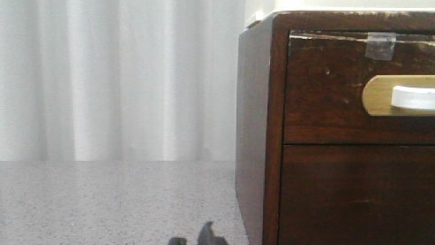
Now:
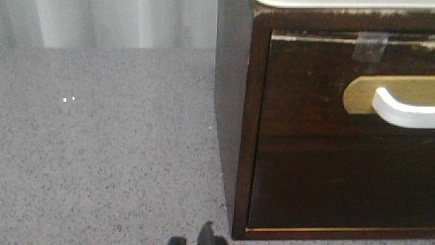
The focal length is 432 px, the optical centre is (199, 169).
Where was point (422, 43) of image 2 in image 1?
[428, 43]
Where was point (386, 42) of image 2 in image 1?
[394, 40]
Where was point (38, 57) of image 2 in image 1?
[68, 166]
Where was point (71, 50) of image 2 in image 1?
[100, 162]
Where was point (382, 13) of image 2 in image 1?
[387, 14]
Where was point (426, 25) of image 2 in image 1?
[429, 24]
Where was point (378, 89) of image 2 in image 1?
[394, 87]
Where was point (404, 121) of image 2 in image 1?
[426, 104]
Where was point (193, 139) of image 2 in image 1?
[216, 212]
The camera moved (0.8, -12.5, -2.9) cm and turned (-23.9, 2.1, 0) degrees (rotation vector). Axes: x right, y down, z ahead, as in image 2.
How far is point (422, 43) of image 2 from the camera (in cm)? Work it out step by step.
Same point in image 1: (428, 43)
Lens distortion: small
Corrected for the turn = (428, 43) rotated by (23.9, -2.1, 0) degrees = (462, -189)
Disparity in y = -189 - 43 = -232 px
Pixels from centre = -189 - 169 = -358 px
Depth = (focal length × move down - pixels from centre × move ahead) / disparity = (432 × (-12.5) - (-358) × (-2.9)) / (-232) = (-5400 - 1038.2) / (-232) = -6438.2 / (-232) = 27.8 cm
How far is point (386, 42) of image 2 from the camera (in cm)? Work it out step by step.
Same point in image 1: (394, 40)
Lens distortion: small
Corrected for the turn = (394, 40) rotated by (23.9, -2.1, 0) degrees = (422, -195)
Disparity in y = -195 - 42 = -237 px
Pixels from centre = -195 - 169 = -364 px
Depth = (focal length × move down - pixels from centre × move ahead) / disparity = (432 × (-12.5) - (-364) × (-2.9)) / (-237) = (-5400 - 1055.6) / (-237) = -6455.6 / (-237) = 27.2 cm
